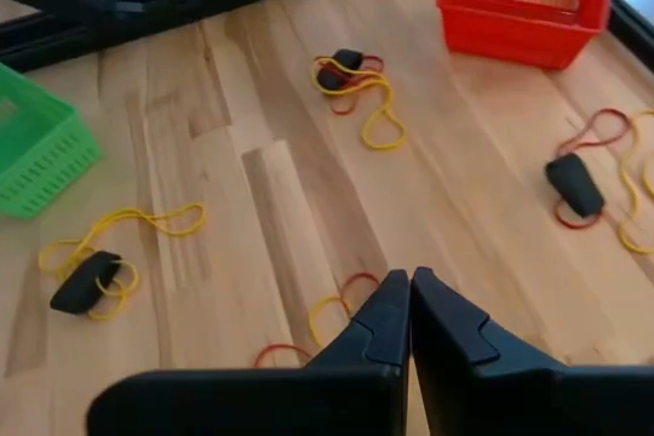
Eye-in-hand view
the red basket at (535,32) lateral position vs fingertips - 0.136 metres right
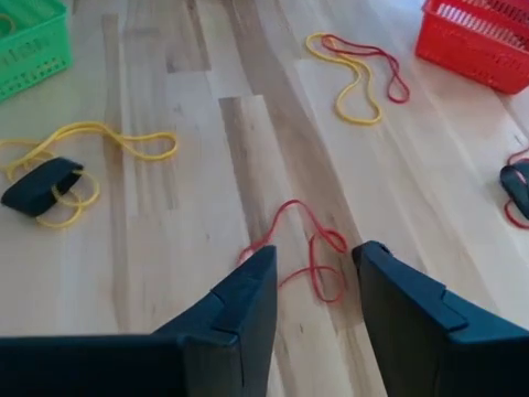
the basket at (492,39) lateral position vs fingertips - 0.196 metres right
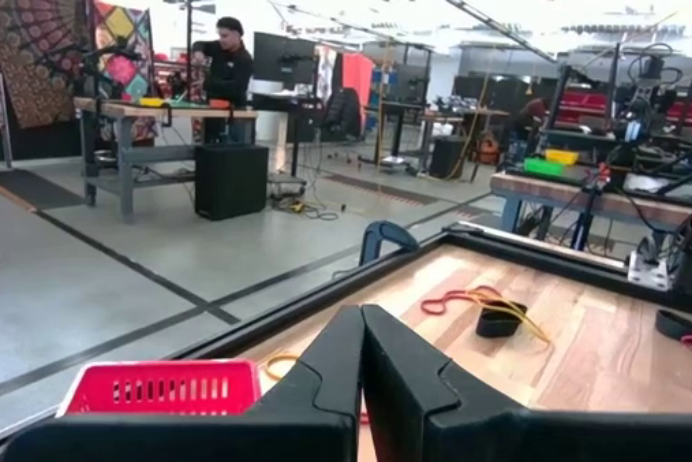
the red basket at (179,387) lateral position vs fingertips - 0.106 metres left
